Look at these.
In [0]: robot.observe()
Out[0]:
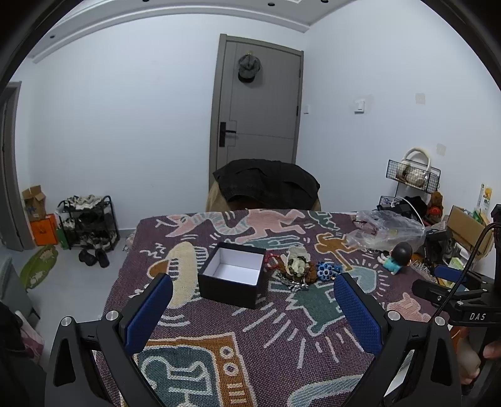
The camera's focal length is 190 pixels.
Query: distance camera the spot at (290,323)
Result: Maybe 28.9 centimetres.
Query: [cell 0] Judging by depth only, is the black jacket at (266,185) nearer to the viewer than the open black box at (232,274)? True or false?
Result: false
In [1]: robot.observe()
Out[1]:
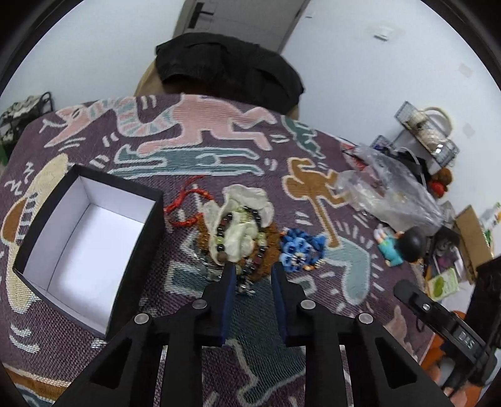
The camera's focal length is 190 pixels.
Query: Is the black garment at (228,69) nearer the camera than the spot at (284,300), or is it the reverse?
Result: It looks like the spot at (284,300) is nearer.
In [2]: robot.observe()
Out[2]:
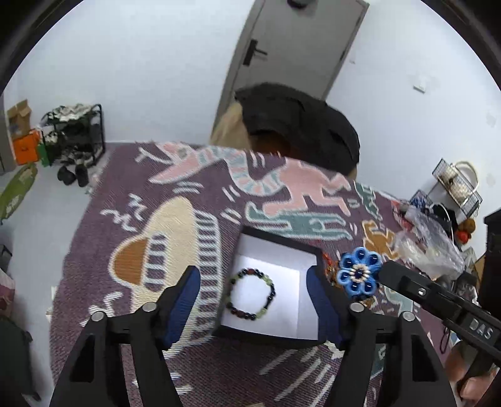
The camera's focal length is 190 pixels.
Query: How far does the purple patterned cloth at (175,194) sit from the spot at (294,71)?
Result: Somewhere around 153.8 centimetres.
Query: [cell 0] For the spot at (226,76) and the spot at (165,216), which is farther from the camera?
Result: It would be the spot at (226,76).
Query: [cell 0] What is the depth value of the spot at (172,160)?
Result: Depth: 161.0 centimetres.
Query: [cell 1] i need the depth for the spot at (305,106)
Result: Its depth is about 109.5 centimetres.
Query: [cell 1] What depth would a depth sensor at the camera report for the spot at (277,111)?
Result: Estimated at 50.1 centimetres.
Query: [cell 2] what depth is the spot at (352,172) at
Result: Maybe 61.2 centimetres.
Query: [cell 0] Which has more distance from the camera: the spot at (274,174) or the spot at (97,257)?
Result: The spot at (97,257).
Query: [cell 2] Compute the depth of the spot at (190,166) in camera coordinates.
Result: Close to 33.9 centimetres.
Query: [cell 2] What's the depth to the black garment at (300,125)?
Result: That's 56.2 centimetres.
